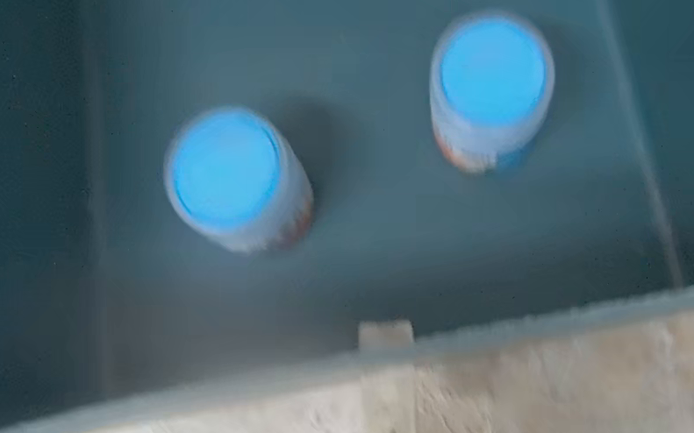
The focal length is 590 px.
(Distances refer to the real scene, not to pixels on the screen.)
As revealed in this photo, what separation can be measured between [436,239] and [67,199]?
11.5 cm

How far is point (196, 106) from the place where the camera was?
0.690 ft

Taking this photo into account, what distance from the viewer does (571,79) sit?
19.0cm

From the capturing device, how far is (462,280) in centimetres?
18.1

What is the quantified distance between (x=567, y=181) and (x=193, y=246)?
0.401 ft

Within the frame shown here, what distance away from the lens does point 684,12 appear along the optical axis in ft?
0.48

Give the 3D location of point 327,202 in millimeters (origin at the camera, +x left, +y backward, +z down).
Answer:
(5, -195, -4)

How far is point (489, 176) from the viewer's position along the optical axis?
0.19 meters

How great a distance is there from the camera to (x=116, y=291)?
0.20 metres

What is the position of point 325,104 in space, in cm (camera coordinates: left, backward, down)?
(0.6, -20.2, -3.5)

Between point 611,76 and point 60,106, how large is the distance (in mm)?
178

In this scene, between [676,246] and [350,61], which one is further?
[350,61]

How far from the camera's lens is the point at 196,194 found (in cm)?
16.2

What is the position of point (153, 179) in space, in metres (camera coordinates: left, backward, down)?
(0.063, -0.207, -0.011)

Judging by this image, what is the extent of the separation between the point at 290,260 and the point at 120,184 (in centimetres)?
6.3

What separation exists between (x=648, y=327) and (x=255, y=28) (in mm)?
160

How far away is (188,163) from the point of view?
0.16 metres

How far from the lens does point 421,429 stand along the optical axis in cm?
17.4

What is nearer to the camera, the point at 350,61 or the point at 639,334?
the point at 639,334

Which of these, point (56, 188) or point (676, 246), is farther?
point (56, 188)

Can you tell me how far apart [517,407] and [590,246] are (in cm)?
5.1
